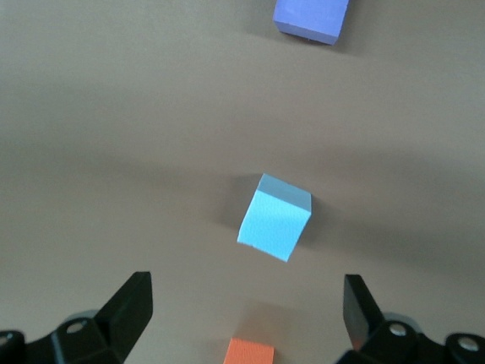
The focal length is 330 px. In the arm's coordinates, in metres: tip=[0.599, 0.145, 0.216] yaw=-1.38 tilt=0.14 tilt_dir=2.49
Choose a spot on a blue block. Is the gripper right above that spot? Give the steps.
Blue block: at (279, 212)
Spot straight below the gripper: (281, 174)
Offset right in the image ≈ 0.002 m
Offset up in the image ≈ -0.024 m
Image right, in the arm's axes = (cos(yaw), sin(yaw)) = (cos(-1.38), sin(-1.38)) = (0.190, -0.982)
Image up, in the arm's axes = (-sin(yaw), cos(yaw)) = (0.982, 0.190)
Move = offset right × image right + offset up × image up = 0.002 × (0.190, -0.982) + (-0.024) × (0.982, 0.190) = (-0.023, -0.007) m
Goal = tip + move = (0.599, 0.145) + (-0.023, -0.007) = (0.576, 0.138) m
Length of the move = √((-0.023)² + (-0.007)²) = 0.024 m
Lined up (within 0.02 m)? 0.024 ≥ 0.02, so no
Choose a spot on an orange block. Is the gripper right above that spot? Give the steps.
Orange block: at (242, 351)
Spot straight below the gripper: (281, 174)
Offset right in the image ≈ -0.052 m
Offset up in the image ≈ -0.236 m
Image right, in the arm's axes = (cos(yaw), sin(yaw)) = (cos(-1.38), sin(-1.38)) = (0.190, -0.982)
Image up, in the arm's axes = (-sin(yaw), cos(yaw)) = (0.982, 0.190)
Move = offset right × image right + offset up × image up = -0.052 × (0.190, -0.982) + (-0.236) × (0.982, 0.190) = (-0.242, 0.006) m
Goal = tip + move = (0.599, 0.145) + (-0.242, 0.006) = (0.357, 0.151) m
Length of the move = √((-0.242)² + 0.006²) = 0.242 m
Lined up (within 0.02 m)? 0.242 ≥ 0.02, so no
